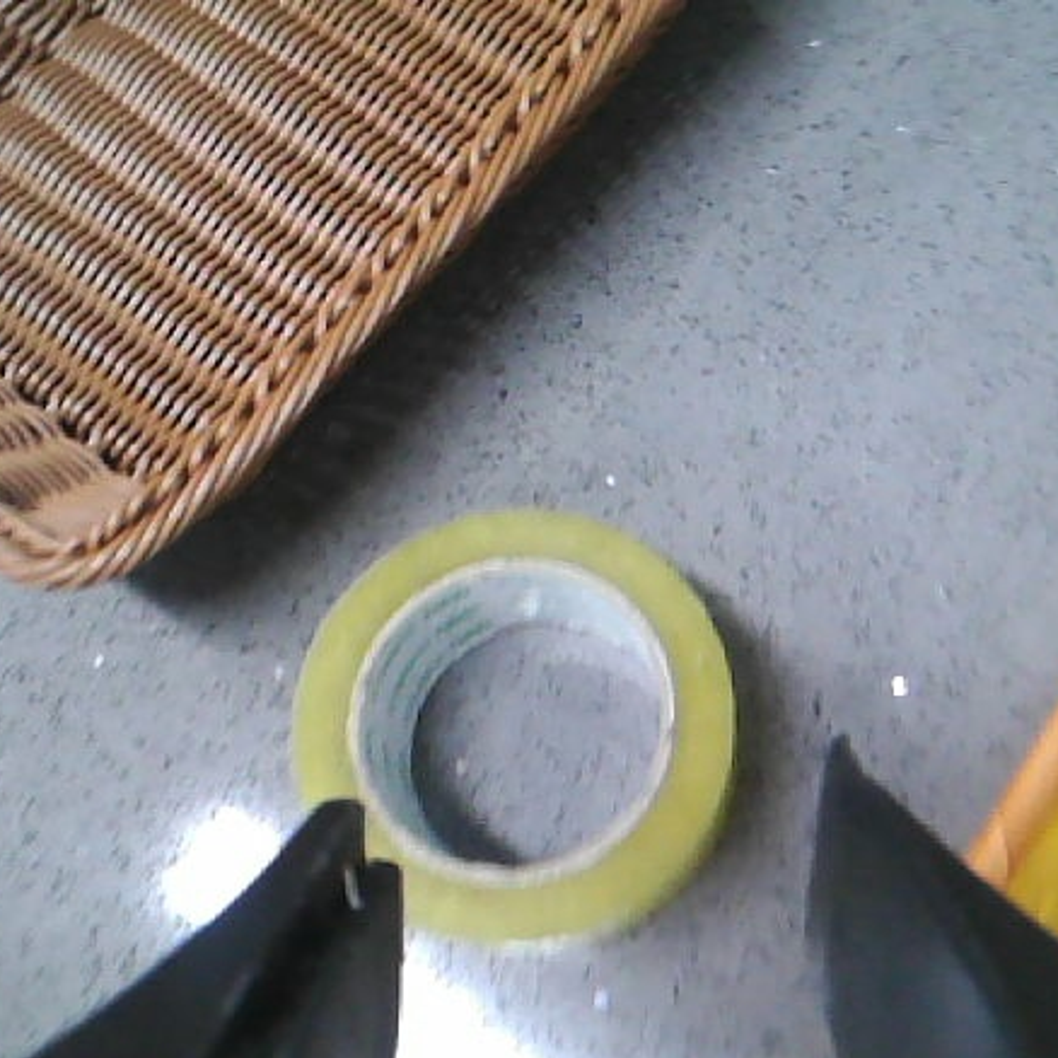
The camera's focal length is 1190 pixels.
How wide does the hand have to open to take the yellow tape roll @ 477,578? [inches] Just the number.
4.3
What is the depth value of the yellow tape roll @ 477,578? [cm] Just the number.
30.6
